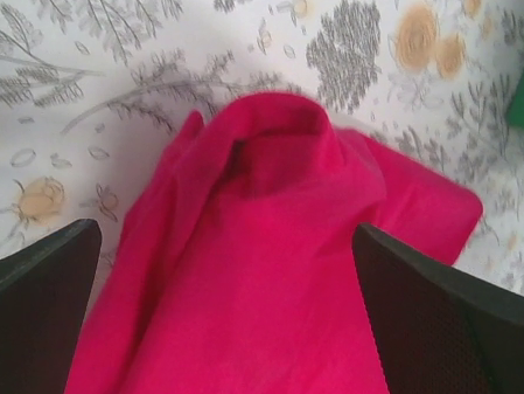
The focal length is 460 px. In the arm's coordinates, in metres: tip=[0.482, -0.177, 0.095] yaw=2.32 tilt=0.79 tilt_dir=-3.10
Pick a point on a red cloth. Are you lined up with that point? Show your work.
Red cloth: at (226, 339)
Where the gripper would land, going straight down: (168, 194)
Error right in the picture ≈ 0.025 m
Error up in the picture ≈ -0.075 m
Picture right, in the arm's axes = (cos(yaw), sin(yaw)) = (cos(2.32), sin(2.32)) = (-0.681, 0.732)
Picture up, in the arm's axes = (-sin(yaw), cos(yaw)) = (-0.732, -0.681)
Move = error right × picture right + error up × picture up = 0.025 × (-0.681, 0.732) + (-0.075) × (-0.732, -0.681) = (0.038, 0.069) m
Goal = tip + move = (0.482, -0.177) + (0.038, 0.069) = (0.520, -0.108) m
Distance to move = √(0.038² + 0.069²) = 0.079 m
Lined up (within 0.02 m)? 0.079 ≥ 0.02, so no
